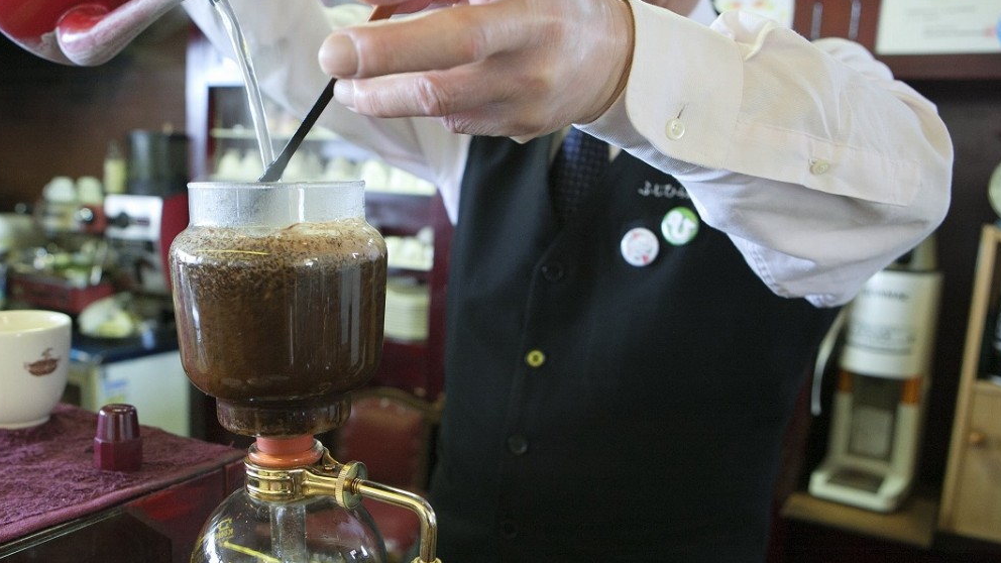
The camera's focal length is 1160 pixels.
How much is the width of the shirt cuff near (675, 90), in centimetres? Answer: 9.6
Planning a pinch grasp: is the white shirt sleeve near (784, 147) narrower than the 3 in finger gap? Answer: no
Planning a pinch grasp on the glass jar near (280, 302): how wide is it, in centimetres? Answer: 11.0
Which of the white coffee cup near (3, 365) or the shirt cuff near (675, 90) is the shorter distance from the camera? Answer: shirt cuff
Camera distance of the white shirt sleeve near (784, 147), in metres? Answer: 0.721
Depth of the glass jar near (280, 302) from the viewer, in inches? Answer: 23.7
